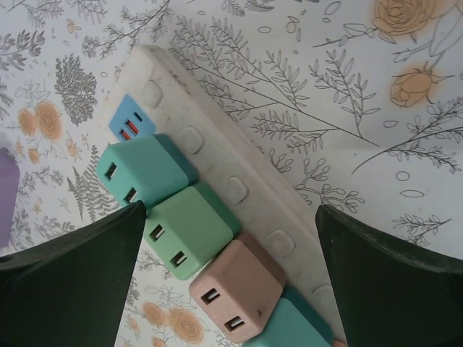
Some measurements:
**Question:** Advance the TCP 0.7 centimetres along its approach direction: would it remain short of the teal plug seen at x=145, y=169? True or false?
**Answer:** true

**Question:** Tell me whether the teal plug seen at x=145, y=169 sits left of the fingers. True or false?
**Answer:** true

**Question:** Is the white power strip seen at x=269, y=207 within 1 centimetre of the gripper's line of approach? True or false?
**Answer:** false

